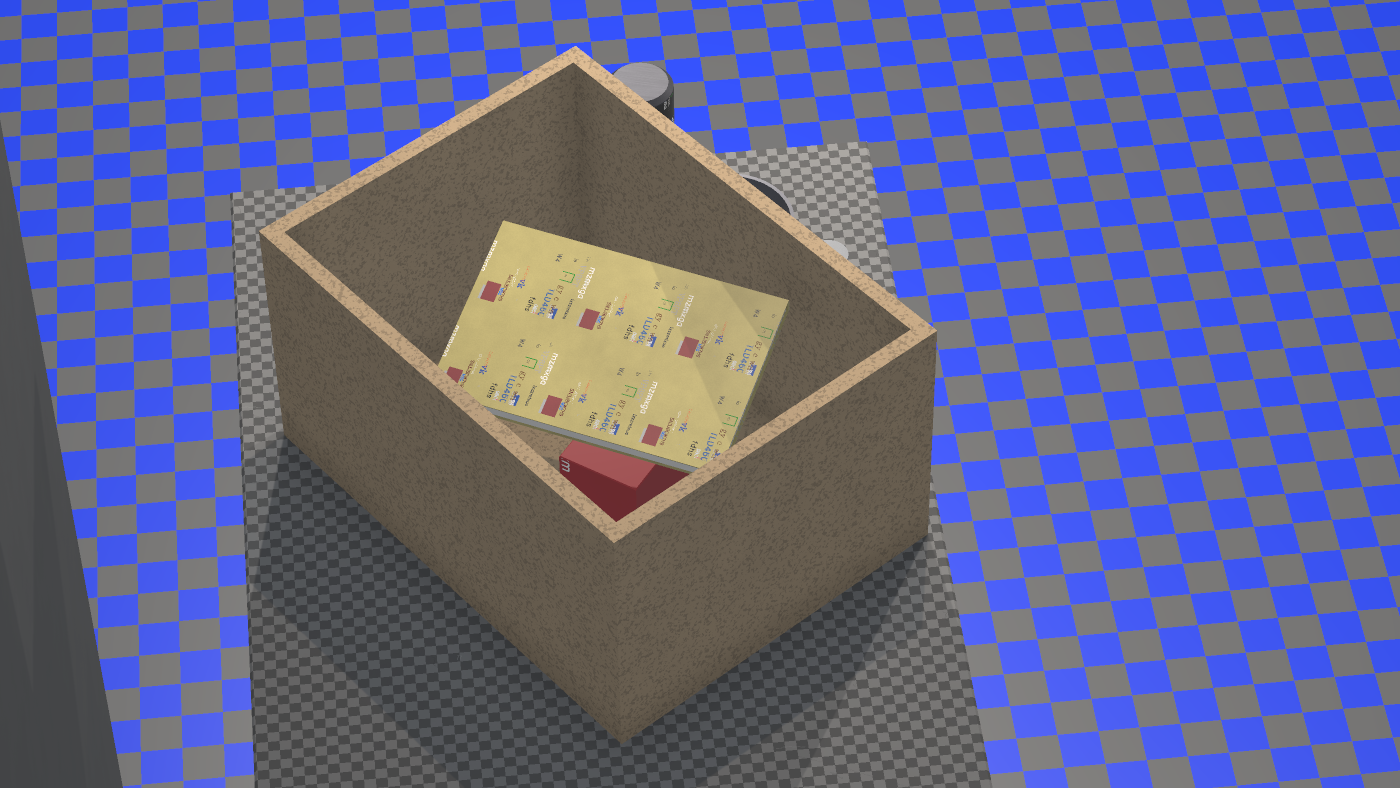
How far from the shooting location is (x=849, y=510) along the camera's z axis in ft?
9.811

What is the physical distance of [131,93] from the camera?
4710mm

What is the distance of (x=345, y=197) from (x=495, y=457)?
10.55 inches

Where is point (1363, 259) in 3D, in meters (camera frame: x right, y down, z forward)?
(0.724, -0.147, 4.509)

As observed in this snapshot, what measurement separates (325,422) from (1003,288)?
5.017 feet

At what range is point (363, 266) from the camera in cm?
309.1

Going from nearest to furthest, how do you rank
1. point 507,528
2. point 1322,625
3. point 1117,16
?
1. point 507,528
2. point 1322,625
3. point 1117,16

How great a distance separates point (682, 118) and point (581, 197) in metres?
1.457

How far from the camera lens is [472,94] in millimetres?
4703

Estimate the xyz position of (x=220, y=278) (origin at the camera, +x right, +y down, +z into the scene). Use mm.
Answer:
(-523, -126, 4507)

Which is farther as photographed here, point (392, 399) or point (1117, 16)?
point (1117, 16)

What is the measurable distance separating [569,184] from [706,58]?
1.550 meters

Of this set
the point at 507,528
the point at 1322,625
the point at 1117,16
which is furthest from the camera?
the point at 1117,16

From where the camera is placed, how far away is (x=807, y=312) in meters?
3.036

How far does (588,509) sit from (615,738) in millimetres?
222

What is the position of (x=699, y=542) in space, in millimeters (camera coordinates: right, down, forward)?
(0, 103, 2873)

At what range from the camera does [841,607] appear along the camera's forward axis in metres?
3.043

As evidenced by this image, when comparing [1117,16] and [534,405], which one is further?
[1117,16]

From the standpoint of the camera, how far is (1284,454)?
4.316 m

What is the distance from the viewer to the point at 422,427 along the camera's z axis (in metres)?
2.952

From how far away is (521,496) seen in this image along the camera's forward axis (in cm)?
287.8

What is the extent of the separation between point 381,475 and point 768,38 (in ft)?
5.898
